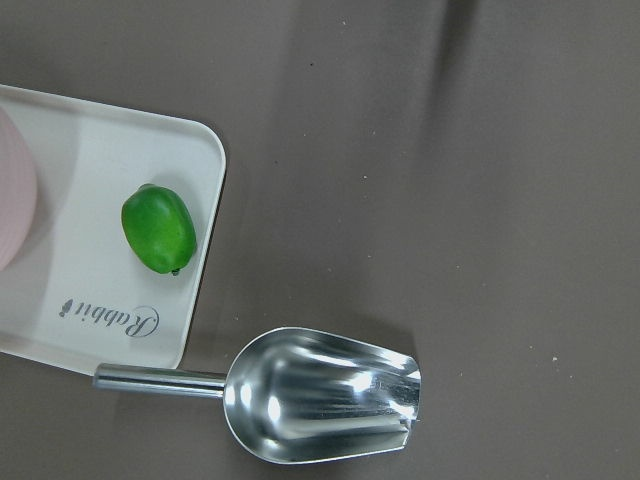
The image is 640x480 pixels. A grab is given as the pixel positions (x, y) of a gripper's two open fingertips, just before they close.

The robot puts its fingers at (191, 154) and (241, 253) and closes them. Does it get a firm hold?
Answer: No

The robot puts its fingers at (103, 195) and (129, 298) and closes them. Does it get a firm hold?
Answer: No

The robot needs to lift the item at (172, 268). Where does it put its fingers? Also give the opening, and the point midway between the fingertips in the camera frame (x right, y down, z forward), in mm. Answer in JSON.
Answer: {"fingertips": [[155, 176], [181, 285]], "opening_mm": 90, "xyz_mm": [-122, -6, 368]}

